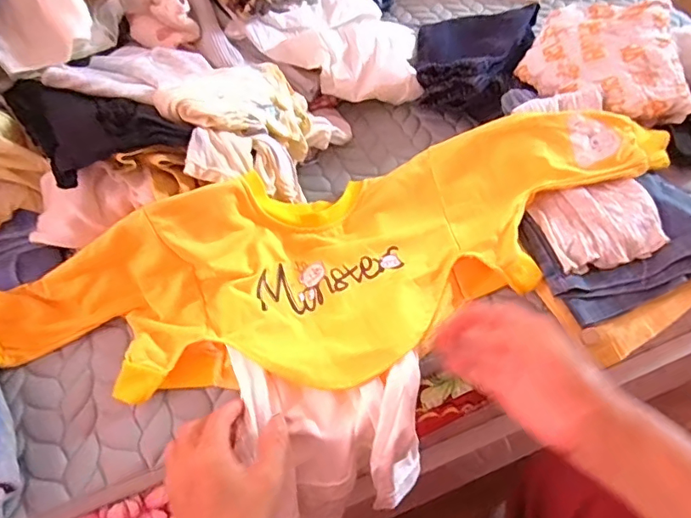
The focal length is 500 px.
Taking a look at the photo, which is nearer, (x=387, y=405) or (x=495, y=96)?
(x=387, y=405)

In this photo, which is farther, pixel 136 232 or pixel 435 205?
pixel 435 205

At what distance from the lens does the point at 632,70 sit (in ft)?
1.84

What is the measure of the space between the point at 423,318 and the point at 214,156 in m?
0.25

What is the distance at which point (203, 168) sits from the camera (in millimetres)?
484

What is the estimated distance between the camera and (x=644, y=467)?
0.32 meters

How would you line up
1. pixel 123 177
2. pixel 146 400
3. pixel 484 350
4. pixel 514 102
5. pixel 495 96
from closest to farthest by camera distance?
1. pixel 484 350
2. pixel 146 400
3. pixel 123 177
4. pixel 514 102
5. pixel 495 96

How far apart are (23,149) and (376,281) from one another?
1.204 feet

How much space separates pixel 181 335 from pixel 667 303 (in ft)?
1.52

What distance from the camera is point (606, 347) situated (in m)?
0.46

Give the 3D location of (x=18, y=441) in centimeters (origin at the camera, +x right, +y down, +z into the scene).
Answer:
(-28.5, 15.9, 45.4)

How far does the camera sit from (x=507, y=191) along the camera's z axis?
0.54 metres

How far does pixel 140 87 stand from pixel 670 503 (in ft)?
1.95

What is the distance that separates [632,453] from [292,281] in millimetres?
330

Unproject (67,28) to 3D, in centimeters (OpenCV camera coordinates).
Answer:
(-28.5, -23.8, 53.3)

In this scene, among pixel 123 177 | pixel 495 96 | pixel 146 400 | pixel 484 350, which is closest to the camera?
pixel 484 350

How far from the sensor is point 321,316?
485 millimetres

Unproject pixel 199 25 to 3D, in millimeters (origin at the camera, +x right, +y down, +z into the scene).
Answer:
(-181, -291, 635)

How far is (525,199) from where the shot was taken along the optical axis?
504 millimetres

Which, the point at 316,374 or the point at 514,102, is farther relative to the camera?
the point at 514,102

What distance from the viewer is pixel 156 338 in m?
0.48

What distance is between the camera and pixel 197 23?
0.63 metres

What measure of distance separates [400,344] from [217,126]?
27.7cm
